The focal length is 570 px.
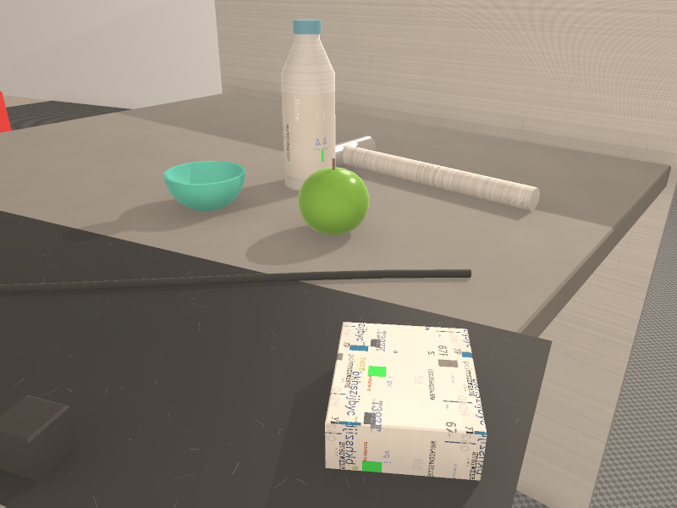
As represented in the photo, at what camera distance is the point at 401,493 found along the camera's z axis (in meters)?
0.260

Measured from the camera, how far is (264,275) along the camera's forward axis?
1.444 ft

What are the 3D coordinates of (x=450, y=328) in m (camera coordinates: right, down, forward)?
(0.065, 0.044, 0.330)

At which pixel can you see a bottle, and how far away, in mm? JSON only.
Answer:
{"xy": [307, 105], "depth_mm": 598}

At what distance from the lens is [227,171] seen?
61.7 centimetres

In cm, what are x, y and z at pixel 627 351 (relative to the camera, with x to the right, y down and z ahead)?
(43.6, 14.7, 85.3)

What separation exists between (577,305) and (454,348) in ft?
2.112

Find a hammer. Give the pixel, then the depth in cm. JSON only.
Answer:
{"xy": [435, 174], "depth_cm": 63.4}

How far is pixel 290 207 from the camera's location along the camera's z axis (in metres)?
0.594

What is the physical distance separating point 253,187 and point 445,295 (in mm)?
306

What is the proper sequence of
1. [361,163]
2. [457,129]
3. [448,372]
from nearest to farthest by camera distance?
[448,372] < [361,163] < [457,129]

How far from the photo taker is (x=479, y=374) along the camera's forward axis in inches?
13.36

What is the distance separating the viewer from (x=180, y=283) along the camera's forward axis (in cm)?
43.4

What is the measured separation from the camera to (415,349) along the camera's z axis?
1.023 feet

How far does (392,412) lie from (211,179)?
0.422 metres

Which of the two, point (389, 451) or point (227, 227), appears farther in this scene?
point (227, 227)

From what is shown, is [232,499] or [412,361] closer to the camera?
[232,499]

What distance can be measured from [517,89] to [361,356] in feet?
2.119

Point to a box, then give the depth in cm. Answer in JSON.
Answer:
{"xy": [405, 403], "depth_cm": 27.2}

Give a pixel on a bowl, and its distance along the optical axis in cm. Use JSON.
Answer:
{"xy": [205, 192], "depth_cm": 55.1}

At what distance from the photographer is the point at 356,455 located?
26.7 centimetres
